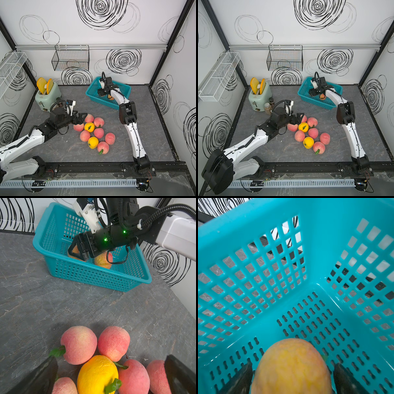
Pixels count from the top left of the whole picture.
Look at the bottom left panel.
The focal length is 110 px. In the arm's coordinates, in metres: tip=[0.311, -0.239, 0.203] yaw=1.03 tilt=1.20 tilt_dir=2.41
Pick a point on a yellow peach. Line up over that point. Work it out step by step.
Yellow peach: pixel (97, 374)
Spot straight below the gripper: (74, 378)
Error right in the image ≈ 0.036 m
Error up in the image ≈ 0.006 m
Image right, in the arm's axes = (cos(yaw), sin(yaw)) = (cos(1.03), sin(1.03)) = (0.515, 0.857)
Image up, in the arm's axes = (-sin(yaw), cos(yaw)) = (-0.857, 0.515)
Move = error right × image right + error up × image up = 0.036 × (0.515, 0.857) + 0.006 × (-0.857, 0.515) = (0.013, 0.034) m
Target = tip + move = (0.311, -0.239) + (0.013, 0.034) = (0.324, -0.205) m
Length of the move = √(0.013² + 0.034²) = 0.036 m
Lined up to begin with (within 0.02 m)? 0.036 ≥ 0.02, so no
